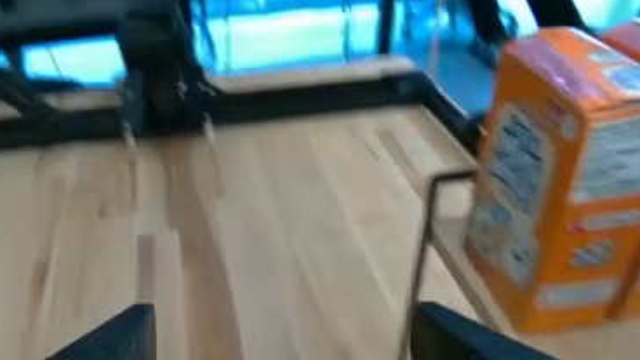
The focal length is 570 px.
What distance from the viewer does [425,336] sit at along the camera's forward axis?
3.99 inches

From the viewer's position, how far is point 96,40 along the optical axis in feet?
3.39

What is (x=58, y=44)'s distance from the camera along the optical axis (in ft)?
3.32

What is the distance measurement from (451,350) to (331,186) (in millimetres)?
570

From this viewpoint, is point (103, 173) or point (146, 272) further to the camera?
point (103, 173)

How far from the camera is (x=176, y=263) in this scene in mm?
537

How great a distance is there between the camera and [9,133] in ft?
2.37

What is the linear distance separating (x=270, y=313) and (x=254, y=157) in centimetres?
27.2

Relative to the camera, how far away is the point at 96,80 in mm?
897

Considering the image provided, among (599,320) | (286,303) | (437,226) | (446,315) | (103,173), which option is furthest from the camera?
(103,173)

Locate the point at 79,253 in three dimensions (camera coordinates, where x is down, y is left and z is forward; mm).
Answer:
(74, 245, 543)

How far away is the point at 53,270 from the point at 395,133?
464 mm

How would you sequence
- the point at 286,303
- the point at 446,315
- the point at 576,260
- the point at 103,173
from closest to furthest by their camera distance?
1. the point at 446,315
2. the point at 576,260
3. the point at 286,303
4. the point at 103,173

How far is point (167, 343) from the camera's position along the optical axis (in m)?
0.45

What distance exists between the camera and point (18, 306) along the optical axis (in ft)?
1.56

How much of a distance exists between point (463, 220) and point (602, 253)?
0.11 metres

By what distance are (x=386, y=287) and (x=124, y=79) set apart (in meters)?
0.52

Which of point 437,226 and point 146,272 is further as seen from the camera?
point 146,272

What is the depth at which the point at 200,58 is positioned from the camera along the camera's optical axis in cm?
78.6

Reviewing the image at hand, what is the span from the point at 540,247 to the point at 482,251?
5.5cm

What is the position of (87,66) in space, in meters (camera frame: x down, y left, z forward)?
(-0.219, 0.448, 1.054)

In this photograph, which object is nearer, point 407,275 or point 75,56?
point 407,275

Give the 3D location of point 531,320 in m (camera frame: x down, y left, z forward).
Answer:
(0.067, -0.099, 0.279)
